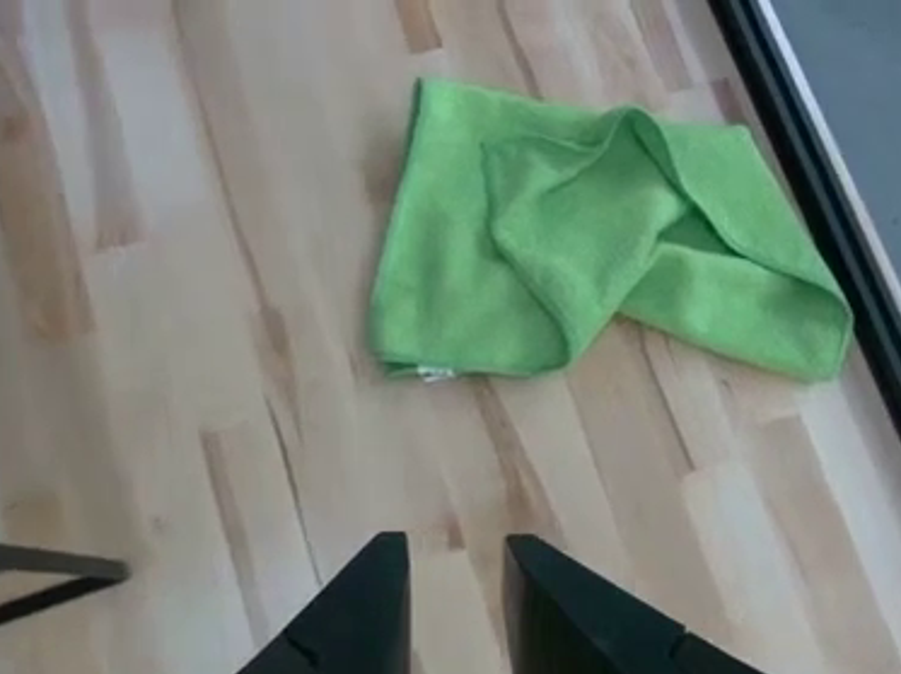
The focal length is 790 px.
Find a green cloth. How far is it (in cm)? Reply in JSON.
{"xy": [583, 216], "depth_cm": 47.7}
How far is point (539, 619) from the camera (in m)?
0.091
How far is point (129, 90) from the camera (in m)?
0.512
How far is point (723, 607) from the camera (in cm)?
45.2
